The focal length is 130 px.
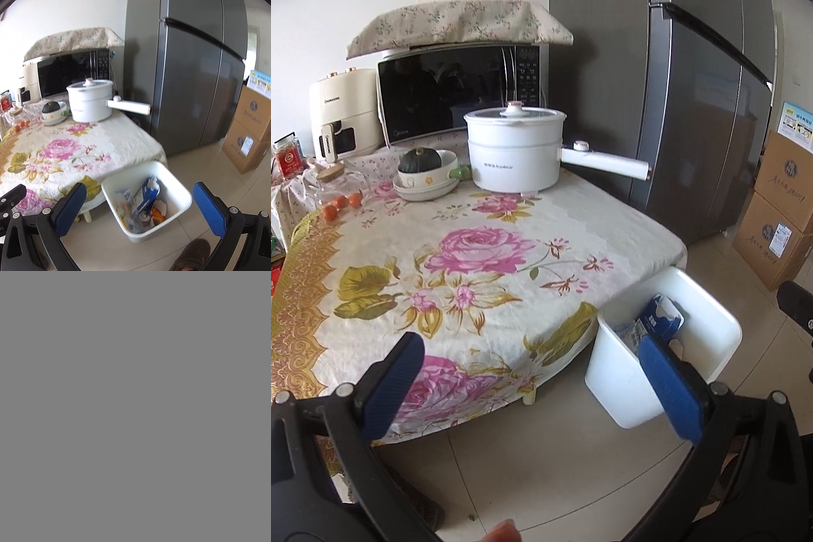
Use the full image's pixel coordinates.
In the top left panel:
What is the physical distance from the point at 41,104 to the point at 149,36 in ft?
2.448

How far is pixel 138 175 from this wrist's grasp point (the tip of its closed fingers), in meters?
0.346

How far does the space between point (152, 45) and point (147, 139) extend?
18.66 inches

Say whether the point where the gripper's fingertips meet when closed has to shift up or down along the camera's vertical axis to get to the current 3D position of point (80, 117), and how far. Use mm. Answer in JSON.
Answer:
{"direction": "up", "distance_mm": 136}

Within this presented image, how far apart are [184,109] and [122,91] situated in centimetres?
64.6

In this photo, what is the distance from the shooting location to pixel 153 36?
49.4cm

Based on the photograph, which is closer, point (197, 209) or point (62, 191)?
point (62, 191)

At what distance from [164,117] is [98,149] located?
0.367 m

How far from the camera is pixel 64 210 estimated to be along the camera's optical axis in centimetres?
6.6

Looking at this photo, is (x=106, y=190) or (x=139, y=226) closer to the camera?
(x=106, y=190)

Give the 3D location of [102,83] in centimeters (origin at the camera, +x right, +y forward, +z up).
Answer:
(-16.4, 60.0, 26.8)

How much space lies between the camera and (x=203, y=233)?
402mm

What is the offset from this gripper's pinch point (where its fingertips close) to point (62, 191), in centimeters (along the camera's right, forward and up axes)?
(-20.9, 16.2, -10.0)

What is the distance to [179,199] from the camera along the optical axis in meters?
0.368

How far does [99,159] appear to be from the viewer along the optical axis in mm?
382

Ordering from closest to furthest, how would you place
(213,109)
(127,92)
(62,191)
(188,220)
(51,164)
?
(62,191)
(51,164)
(188,220)
(213,109)
(127,92)

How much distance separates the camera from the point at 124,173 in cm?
41.0

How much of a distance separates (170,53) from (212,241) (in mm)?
871

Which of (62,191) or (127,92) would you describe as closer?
(62,191)

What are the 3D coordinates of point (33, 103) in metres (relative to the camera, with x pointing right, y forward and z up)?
(-0.669, 0.633, 0.228)

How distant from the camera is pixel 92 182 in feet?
1.097

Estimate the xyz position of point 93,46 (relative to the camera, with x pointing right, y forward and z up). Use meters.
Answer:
(-0.237, 0.565, 0.500)

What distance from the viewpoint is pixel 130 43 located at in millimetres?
747

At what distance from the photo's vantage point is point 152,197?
406 mm

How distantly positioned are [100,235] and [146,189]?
303mm

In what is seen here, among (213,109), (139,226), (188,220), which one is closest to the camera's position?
(139,226)

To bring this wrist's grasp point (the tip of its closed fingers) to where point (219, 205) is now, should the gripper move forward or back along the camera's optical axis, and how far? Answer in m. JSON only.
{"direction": "back", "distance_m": 0.063}
